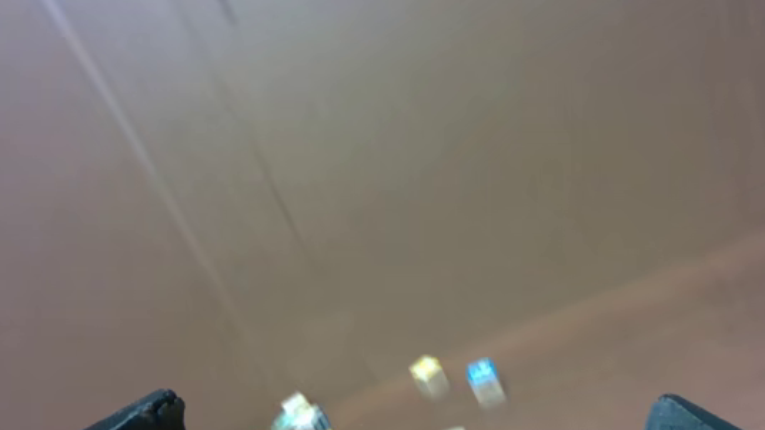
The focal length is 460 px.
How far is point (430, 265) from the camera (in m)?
0.624
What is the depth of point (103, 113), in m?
0.588
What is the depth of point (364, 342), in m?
0.659
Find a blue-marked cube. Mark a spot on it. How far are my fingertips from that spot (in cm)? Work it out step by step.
Where the fingertips would meet: at (426, 416), depth ≈ 9.5 cm
Blue-marked cube: at (480, 372), depth ≈ 50.1 cm
Forward = object depth − fingertip depth = 50.1 − 9.5 = 40.6 cm
Right of the fingertips ≈ 5.8 cm
Down from the fingertips ≈ 10.2 cm
Straight-line distance = √(forward² + right² + down²) = √(40.6² + 5.8² + 10.2²) = 42.3 cm
